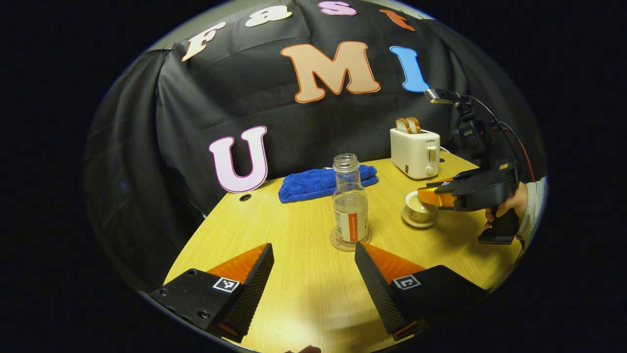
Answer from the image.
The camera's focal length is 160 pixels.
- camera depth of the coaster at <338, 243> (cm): 29.0
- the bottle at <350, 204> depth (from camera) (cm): 22.9
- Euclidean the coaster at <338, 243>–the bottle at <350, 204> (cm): 12.2
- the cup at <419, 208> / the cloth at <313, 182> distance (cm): 34.0
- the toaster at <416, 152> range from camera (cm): 40.2
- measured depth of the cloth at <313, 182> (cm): 52.2
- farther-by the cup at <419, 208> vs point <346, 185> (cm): 3.9
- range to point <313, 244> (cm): 30.6
